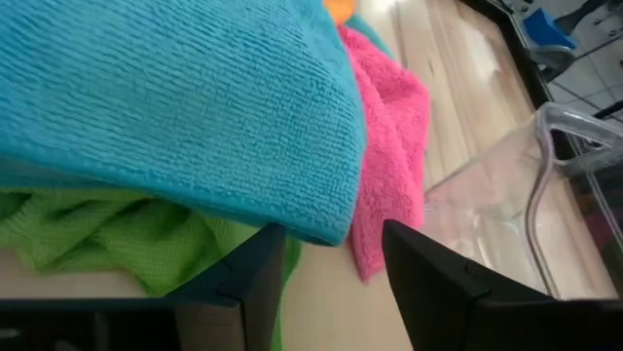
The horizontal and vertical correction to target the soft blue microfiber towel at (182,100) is 4.8 centimeters left and 4.4 centimeters up.
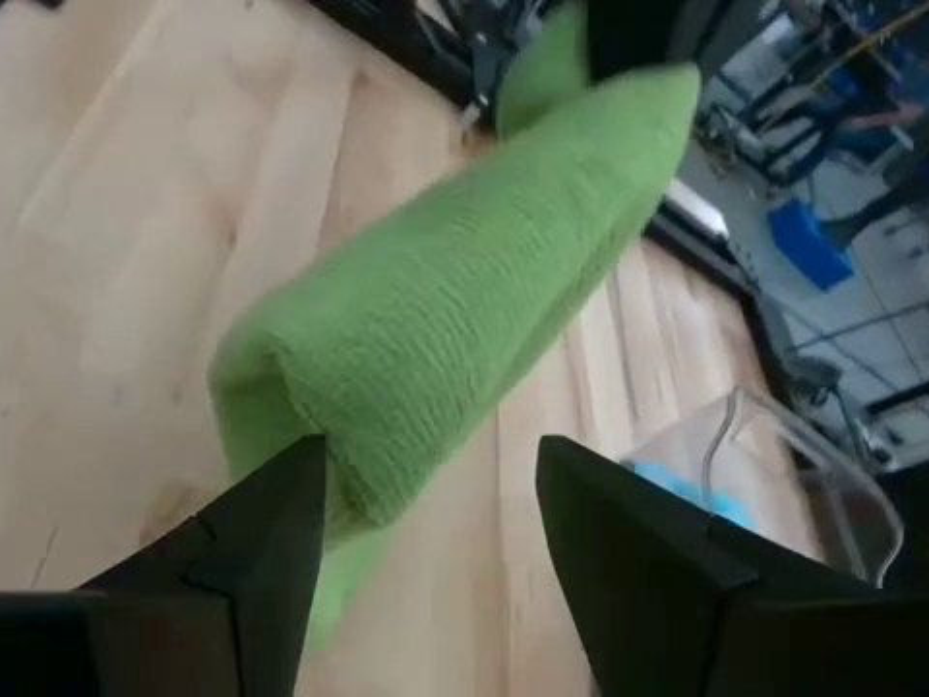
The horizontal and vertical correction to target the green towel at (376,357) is 1.1 centimeters left and 2.0 centimeters up.
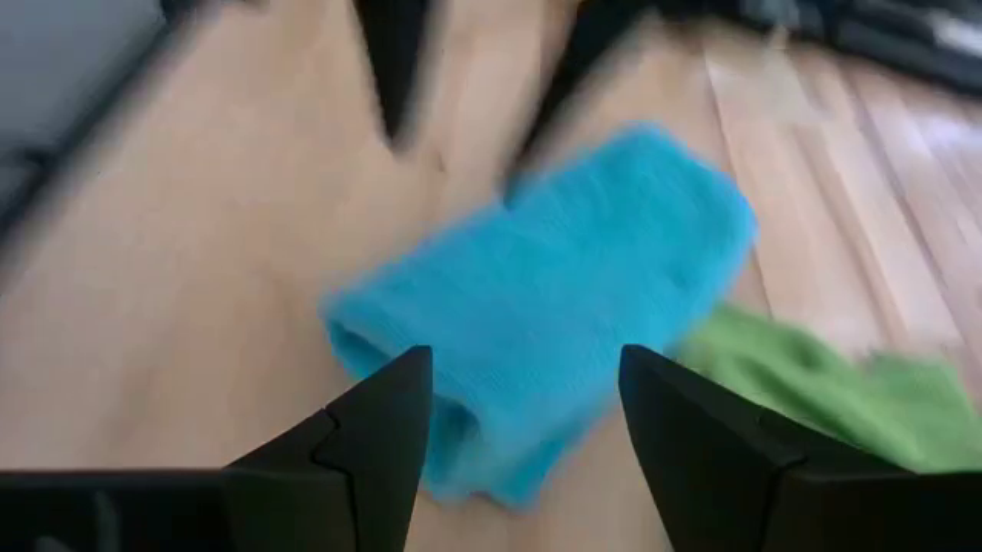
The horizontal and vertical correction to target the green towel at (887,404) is 15.5 centimeters right and 6.4 centimeters down.
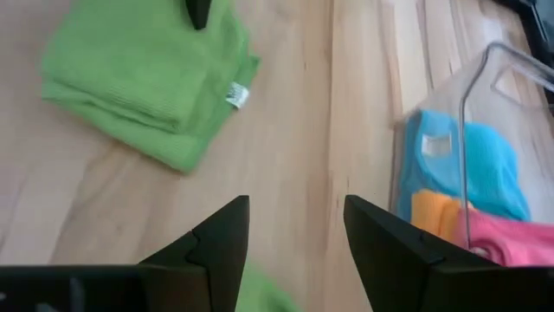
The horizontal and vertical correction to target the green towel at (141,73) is 9.6 centimeters left and 4.4 centimeters up.
